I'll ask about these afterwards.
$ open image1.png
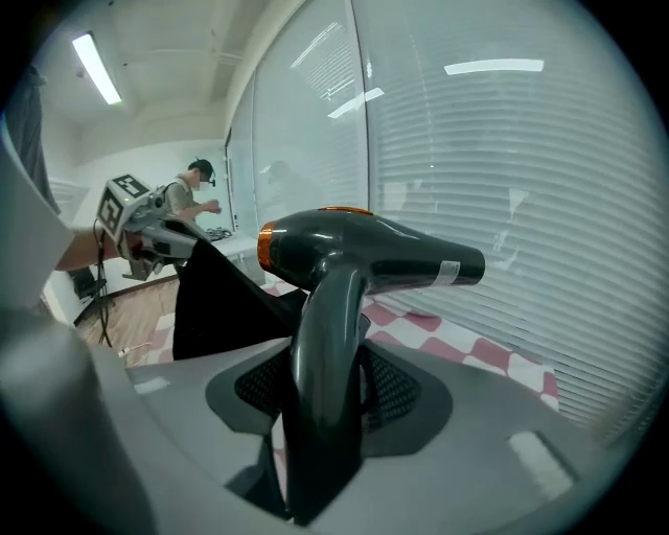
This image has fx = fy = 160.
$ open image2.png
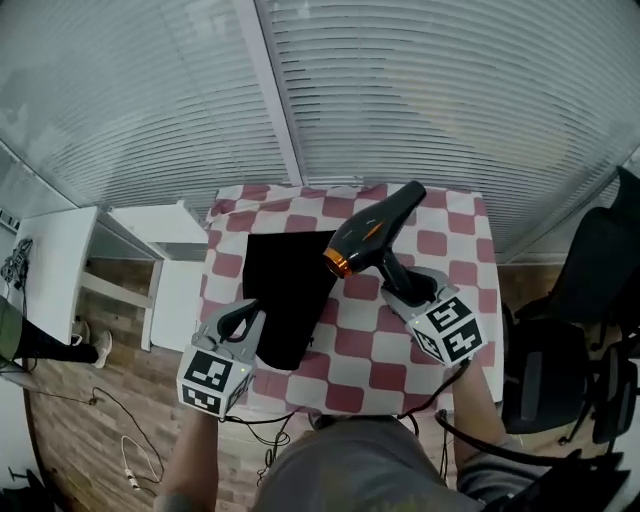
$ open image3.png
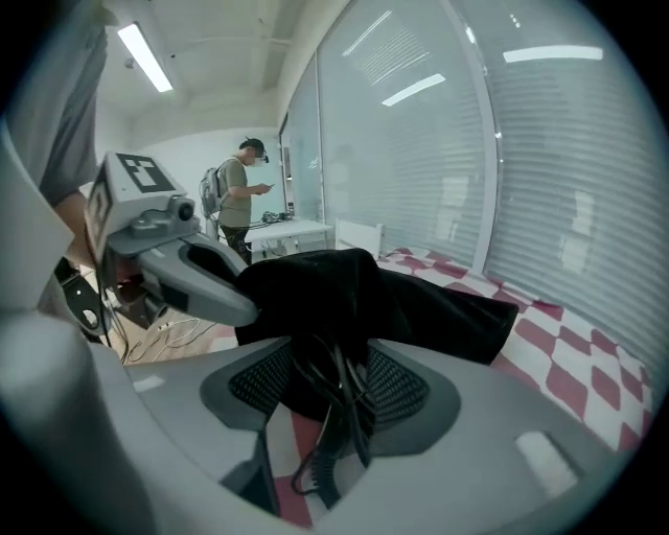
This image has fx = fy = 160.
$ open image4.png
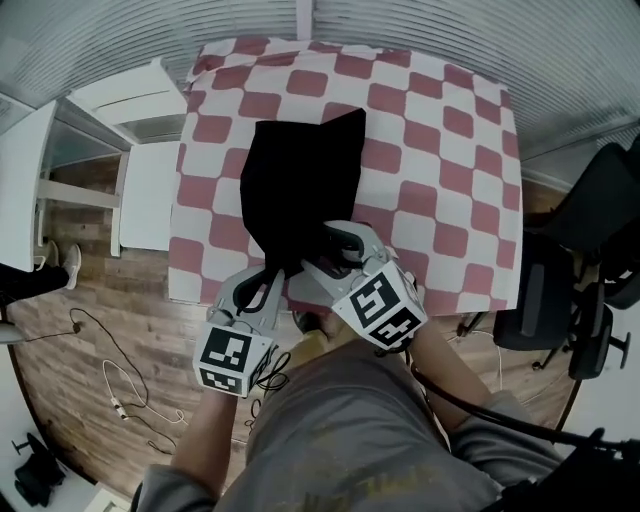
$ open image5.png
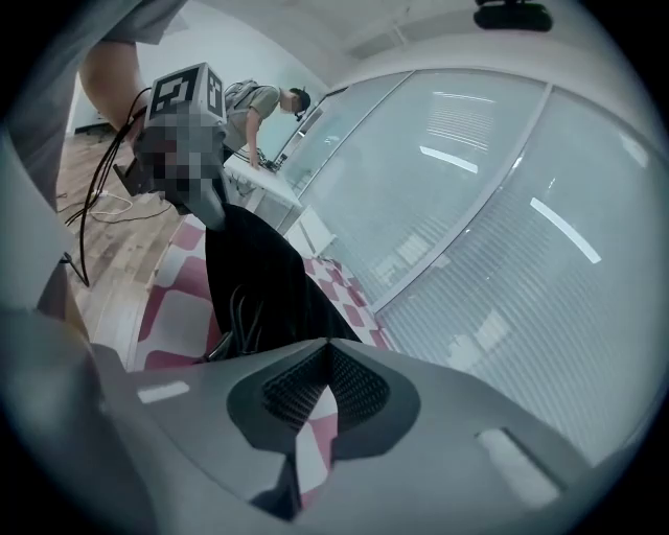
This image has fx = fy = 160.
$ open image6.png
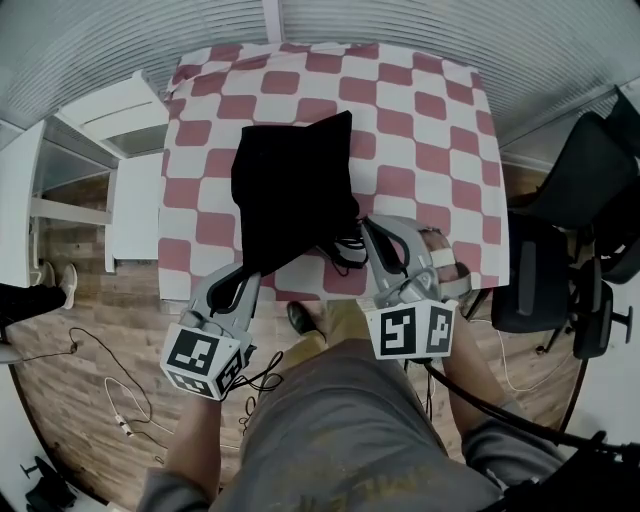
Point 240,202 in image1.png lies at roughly 161.1 cm from the camera.
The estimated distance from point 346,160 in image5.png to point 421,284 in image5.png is 93.5 cm.
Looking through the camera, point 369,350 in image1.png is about 8.8 cm away.
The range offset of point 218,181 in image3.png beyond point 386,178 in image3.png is 42.8 cm.
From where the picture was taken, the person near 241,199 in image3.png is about 115.1 cm away.
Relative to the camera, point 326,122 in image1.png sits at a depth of 44.4 cm.
